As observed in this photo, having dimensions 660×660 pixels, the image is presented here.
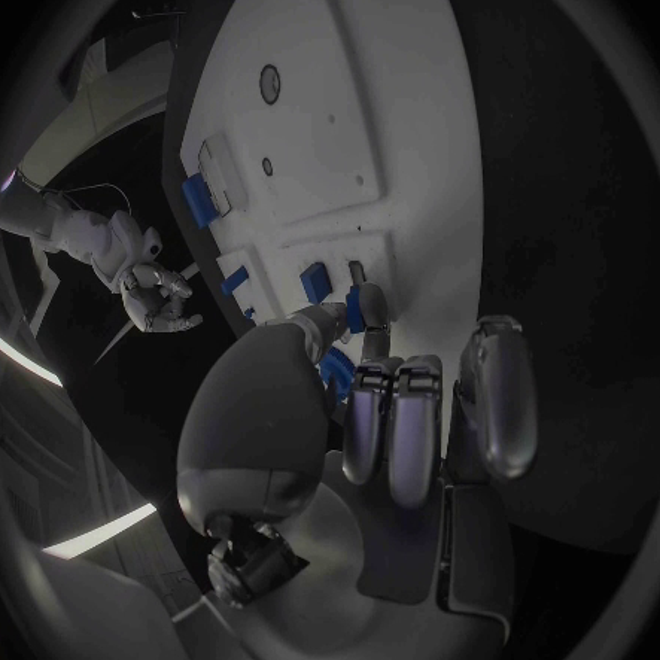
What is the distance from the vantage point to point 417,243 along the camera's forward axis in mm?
102

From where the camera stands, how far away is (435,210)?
0.09 meters

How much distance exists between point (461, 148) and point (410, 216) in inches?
1.55

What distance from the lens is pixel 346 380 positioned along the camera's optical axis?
22.4 centimetres

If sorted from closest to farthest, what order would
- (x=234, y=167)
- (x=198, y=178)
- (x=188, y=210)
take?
(x=234, y=167), (x=198, y=178), (x=188, y=210)

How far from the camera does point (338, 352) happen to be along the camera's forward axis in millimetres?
221

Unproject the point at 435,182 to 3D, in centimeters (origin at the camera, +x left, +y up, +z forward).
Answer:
(-4.9, 5.7, 7.8)

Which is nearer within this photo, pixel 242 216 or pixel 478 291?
pixel 478 291

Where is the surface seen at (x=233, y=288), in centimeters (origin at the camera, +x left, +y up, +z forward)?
(12.5, 4.4, 24.3)

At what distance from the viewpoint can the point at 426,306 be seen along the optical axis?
11.9cm

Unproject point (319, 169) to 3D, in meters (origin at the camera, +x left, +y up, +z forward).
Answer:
(0.007, 0.077, 0.107)

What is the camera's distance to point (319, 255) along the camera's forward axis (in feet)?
0.49

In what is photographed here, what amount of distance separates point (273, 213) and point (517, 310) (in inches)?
7.24

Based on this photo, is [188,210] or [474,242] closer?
[474,242]

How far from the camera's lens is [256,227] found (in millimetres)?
204

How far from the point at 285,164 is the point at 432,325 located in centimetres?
13.4

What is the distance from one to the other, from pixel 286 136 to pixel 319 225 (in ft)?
0.19

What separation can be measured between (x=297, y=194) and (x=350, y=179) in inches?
1.88

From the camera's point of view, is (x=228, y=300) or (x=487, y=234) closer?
(x=487, y=234)

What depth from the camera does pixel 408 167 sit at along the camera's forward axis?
0.08 meters

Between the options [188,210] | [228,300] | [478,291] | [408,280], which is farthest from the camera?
[228,300]

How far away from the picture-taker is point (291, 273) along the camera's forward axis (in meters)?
0.19

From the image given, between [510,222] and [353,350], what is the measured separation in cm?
16.2
